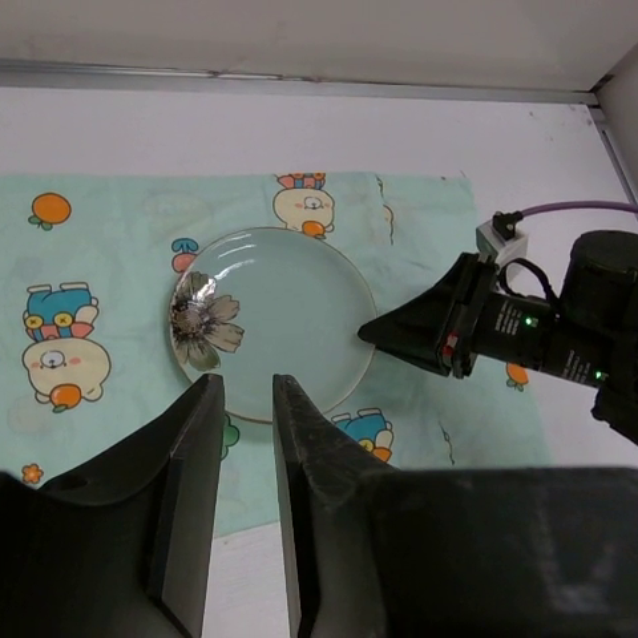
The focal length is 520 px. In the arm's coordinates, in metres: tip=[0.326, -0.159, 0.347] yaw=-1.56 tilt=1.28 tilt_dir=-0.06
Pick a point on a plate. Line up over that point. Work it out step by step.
Plate: at (274, 326)
Spot straight below the gripper: (164, 485)
Gap right in the image ~ 0.098 m
Gap up in the image ~ 0.156 m
Image right, in the arm's axes = (cos(yaw), sin(yaw)) = (cos(-1.56), sin(-1.56)) = (0.011, -1.000)
Image up, in the arm's axes = (-sin(yaw), cos(yaw)) = (1.000, 0.011)
Move = gap right * image right + gap up * image up = 0.098 * (0.011, -1.000) + 0.156 * (1.000, 0.011) = (0.157, -0.096) m
New position = tip + move = (0.326, -0.159) + (0.157, -0.096) = (0.483, -0.255) m
Length of the move = sqrt(0.157**2 + (-0.096)**2) = 0.184 m
Lined up already (within 0.02 m)? 0.184 >= 0.02, so no
